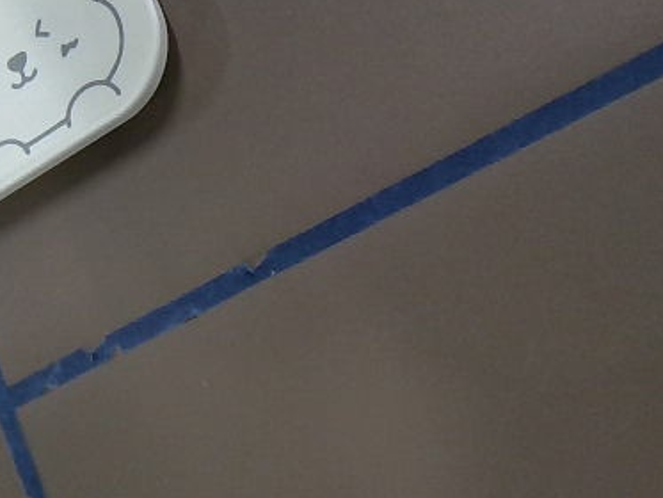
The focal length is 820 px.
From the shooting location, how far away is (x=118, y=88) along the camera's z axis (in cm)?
33.3

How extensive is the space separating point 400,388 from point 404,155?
0.083 meters

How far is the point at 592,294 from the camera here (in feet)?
0.894

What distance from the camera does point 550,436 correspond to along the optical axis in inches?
10.96

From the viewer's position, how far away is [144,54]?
1.066 ft

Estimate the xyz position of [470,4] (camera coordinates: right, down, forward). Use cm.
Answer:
(4.9, -8.6, 28.5)

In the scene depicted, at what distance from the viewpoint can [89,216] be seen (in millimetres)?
342

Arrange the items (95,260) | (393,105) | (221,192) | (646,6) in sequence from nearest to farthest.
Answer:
1. (646,6)
2. (393,105)
3. (221,192)
4. (95,260)

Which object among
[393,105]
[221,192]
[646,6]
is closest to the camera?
[646,6]

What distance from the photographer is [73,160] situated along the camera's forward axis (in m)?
0.344

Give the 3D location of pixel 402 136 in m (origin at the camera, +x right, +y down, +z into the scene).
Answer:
(0.026, -0.041, 0.295)

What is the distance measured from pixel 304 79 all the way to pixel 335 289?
0.080m

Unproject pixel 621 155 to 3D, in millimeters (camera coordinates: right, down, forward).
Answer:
(96, -31, 268)

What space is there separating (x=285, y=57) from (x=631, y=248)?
14.4 cm

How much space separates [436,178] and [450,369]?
67mm

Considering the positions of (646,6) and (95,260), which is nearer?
(646,6)

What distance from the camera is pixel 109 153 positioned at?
0.338 meters

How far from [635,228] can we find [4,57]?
0.267 meters

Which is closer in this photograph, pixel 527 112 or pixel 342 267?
pixel 527 112

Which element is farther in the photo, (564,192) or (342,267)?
(342,267)

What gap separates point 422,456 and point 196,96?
0.161 meters

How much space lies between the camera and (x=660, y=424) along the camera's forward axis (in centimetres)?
26.6

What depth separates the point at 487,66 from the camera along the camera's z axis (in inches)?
11.15
